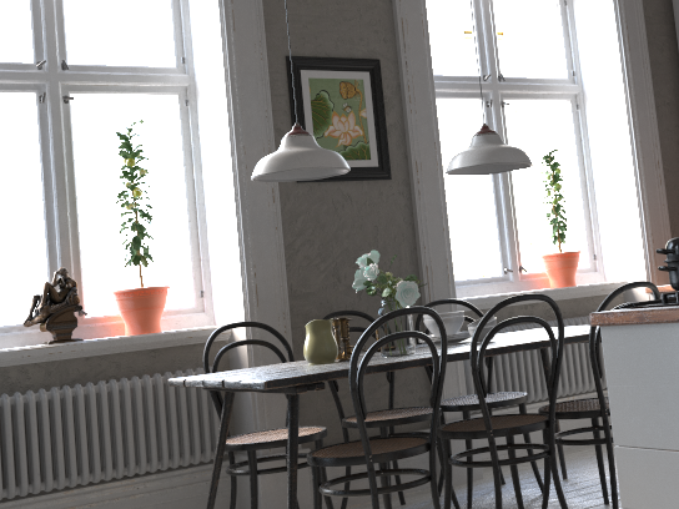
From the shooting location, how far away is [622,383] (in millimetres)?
2899

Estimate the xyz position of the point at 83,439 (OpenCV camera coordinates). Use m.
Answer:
(-1.07, 0.77, 4.88)

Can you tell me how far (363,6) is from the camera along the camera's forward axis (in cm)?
557

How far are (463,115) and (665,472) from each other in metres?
8.10

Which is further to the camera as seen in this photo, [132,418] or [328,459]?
[132,418]

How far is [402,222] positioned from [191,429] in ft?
4.65

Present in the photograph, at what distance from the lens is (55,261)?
203 inches

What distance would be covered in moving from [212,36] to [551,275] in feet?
7.86

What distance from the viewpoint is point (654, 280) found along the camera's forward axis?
6.32 m

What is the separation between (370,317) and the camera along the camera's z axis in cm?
525

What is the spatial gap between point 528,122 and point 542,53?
0.79 m

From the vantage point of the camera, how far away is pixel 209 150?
5.40 m

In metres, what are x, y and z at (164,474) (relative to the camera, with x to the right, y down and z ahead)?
(-0.76, 0.96, 5.09)

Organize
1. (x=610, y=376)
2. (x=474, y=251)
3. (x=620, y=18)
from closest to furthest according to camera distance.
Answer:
(x=610, y=376) < (x=620, y=18) < (x=474, y=251)

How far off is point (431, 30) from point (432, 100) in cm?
506

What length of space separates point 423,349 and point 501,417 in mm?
419

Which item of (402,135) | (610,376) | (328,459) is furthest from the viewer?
(402,135)

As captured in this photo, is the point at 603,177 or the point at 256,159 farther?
the point at 603,177

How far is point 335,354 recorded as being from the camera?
14.2ft

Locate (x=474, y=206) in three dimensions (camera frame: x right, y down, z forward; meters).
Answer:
(1.31, -0.46, 10.62)

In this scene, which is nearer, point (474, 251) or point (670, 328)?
point (670, 328)

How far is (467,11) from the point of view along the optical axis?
10.8m

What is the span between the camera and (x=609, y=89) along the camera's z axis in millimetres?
6477
